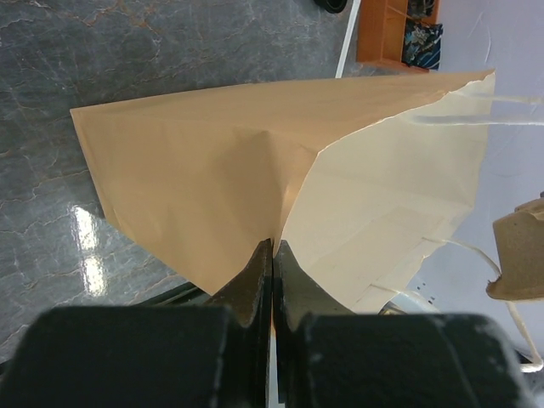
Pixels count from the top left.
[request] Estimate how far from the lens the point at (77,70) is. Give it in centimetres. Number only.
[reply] 29.0
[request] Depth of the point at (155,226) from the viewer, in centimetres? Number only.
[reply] 23.9
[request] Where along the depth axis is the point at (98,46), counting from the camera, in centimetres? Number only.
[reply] 29.8
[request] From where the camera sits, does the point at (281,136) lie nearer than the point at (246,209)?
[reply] yes
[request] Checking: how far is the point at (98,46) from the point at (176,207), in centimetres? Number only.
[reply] 20.0
